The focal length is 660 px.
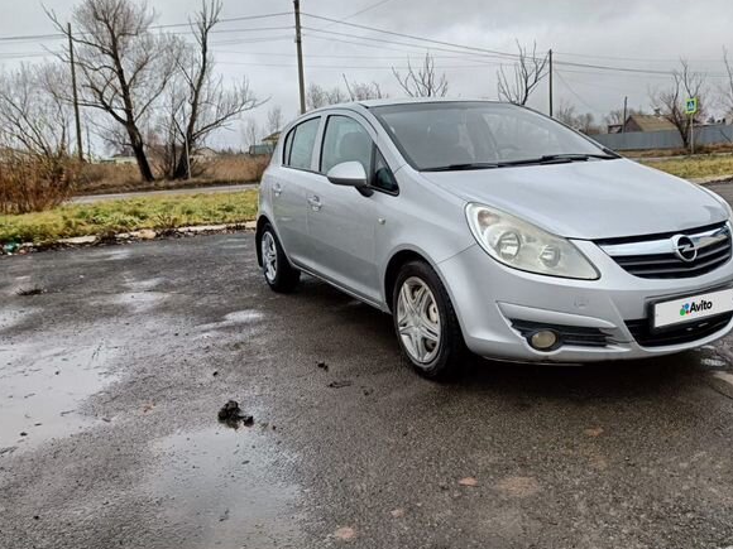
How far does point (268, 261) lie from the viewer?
6355mm

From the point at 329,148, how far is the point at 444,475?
9.68 feet

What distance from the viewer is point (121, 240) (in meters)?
10.3

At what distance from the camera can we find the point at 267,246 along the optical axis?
250 inches

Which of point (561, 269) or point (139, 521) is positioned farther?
point (561, 269)

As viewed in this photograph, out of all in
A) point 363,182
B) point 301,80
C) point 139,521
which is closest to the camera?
point 139,521

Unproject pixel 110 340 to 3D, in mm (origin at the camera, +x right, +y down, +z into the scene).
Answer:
(-1908, 488, 5022)

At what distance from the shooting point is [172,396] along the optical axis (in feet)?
12.5

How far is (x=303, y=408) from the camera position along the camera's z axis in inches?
139

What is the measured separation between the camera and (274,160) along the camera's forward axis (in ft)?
20.1

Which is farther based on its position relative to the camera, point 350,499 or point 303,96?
point 303,96

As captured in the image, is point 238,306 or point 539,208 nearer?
point 539,208

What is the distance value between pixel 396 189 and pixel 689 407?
77.0 inches

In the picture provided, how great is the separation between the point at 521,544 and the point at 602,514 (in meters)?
0.35

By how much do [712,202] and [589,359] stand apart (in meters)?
1.25

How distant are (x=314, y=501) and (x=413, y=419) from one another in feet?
2.66

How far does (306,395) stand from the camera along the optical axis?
3.70 m

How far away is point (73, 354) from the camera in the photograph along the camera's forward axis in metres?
4.73

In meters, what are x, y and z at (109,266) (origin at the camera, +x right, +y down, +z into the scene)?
(-3.12, -0.10, 8.15)

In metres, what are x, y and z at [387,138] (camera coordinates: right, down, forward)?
(0.13, -0.88, 4.22)

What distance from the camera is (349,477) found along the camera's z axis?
2.78 m

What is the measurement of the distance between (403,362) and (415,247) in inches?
33.0

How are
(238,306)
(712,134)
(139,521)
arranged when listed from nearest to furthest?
(139,521) < (238,306) < (712,134)
